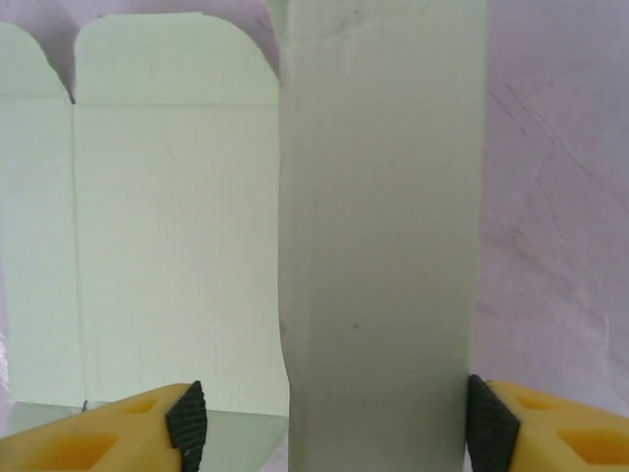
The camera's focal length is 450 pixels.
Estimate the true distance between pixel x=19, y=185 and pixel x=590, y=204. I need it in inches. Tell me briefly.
The distance separating pixel x=19, y=185 and pixel x=590, y=204 is roughly 9.9 inches.
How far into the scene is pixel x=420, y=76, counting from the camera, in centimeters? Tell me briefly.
The depth of pixel x=420, y=76 is 8.2 centimeters.
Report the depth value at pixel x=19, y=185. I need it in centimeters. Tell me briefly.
In camera coordinates, pixel x=19, y=185 has a depth of 20.8 centimeters.
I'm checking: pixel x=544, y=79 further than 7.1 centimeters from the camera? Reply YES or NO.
YES
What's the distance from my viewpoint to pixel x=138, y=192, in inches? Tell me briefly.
Pixel x=138, y=192 is at a depth of 7.9 inches.
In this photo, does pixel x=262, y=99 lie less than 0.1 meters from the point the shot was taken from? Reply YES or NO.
NO
